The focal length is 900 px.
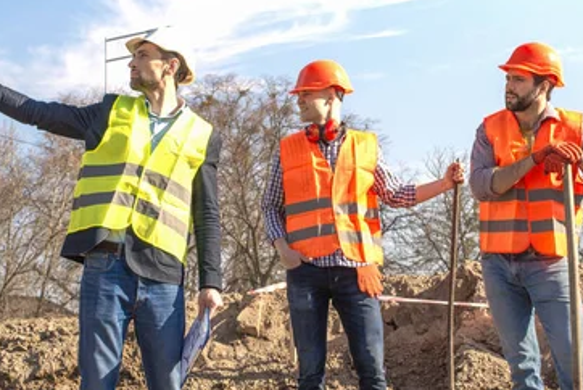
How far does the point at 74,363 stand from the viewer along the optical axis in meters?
7.77

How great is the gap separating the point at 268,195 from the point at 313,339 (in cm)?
92

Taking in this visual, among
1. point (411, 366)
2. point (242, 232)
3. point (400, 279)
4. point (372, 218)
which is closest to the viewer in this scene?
point (372, 218)

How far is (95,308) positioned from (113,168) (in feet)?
2.26

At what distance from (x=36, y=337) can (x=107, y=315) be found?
425cm

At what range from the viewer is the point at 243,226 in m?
28.1

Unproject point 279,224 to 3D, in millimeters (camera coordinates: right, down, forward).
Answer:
(-72, 178, 5351)

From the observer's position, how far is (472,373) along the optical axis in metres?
7.11

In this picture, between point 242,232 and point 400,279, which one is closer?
point 400,279

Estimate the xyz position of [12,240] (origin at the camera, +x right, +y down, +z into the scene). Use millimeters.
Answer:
(-6748, 1109, 21632)

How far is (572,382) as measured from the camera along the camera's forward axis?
4.40 metres

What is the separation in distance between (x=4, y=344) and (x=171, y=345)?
4.26 m

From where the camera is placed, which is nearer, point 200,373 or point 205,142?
point 205,142

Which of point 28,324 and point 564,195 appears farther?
point 28,324

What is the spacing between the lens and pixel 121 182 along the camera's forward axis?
4.38 m

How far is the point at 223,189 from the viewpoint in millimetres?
27490

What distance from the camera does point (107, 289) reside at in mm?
4294

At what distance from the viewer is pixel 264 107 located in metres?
28.4

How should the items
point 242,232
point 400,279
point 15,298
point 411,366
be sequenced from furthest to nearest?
point 242,232 → point 15,298 → point 400,279 → point 411,366

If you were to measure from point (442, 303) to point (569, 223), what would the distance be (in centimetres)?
420

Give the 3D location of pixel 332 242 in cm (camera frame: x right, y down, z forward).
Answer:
(23, 27, 508)

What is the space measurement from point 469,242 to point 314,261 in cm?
2199

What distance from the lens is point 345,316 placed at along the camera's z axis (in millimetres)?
5152
